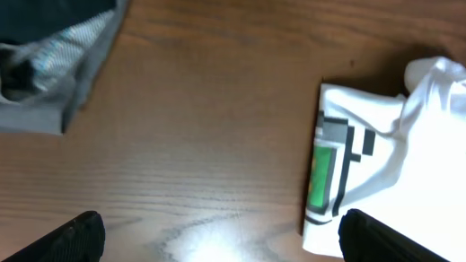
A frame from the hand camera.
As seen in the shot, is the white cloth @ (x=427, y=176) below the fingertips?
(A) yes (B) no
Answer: (B)
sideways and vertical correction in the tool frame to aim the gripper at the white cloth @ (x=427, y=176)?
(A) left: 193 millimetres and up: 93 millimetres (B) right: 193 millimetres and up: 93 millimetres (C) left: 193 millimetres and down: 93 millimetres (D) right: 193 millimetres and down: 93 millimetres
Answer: (D)
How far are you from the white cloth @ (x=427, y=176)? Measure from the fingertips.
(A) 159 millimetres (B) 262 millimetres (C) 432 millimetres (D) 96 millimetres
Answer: (B)
